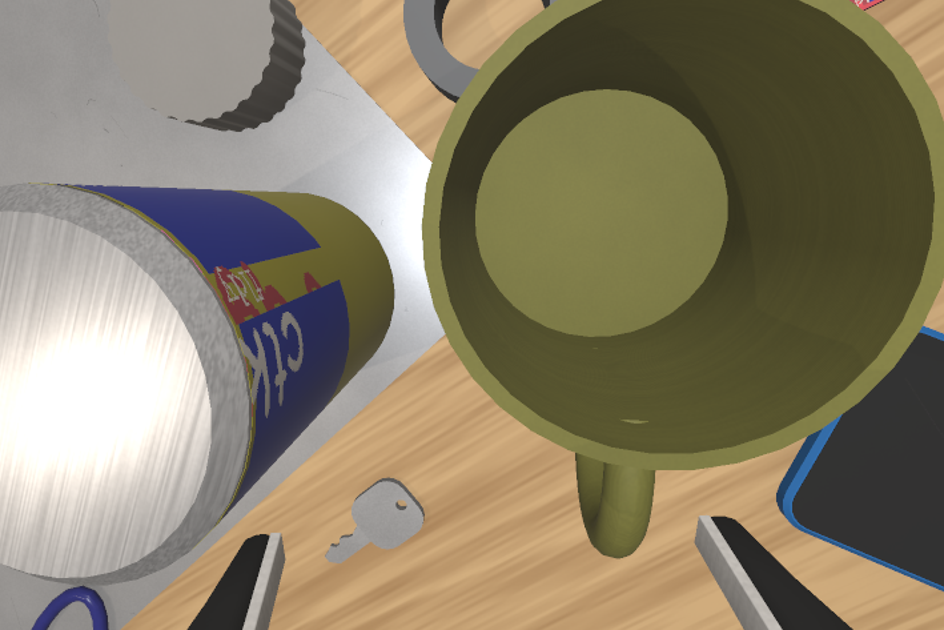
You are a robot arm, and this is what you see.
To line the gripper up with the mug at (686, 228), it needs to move 6.9 cm right.
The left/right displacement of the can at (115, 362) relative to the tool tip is 5.7 cm left.
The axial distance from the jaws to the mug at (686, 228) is 9.5 cm.
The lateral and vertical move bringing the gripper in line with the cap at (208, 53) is 7.2 cm left and 7.8 cm up.
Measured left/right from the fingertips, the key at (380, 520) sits 2.5 cm left.
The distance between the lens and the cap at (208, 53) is 17.7 cm.
